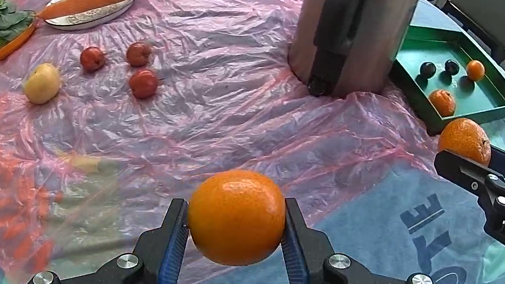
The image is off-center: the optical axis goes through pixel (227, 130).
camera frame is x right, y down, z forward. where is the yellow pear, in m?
-0.230, -0.060, 0.296
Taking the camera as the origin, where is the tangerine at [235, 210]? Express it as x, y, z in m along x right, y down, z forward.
0.002, 0.026, 0.095
